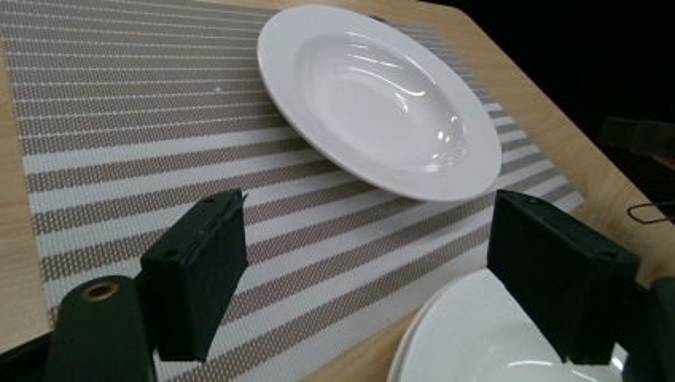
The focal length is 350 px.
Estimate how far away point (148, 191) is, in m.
0.18
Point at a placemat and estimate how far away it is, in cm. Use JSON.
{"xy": [155, 129], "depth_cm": 20.3}
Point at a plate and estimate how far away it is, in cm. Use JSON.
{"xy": [373, 99], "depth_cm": 30.9}
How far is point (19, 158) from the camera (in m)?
0.16
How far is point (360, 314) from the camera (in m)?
0.19
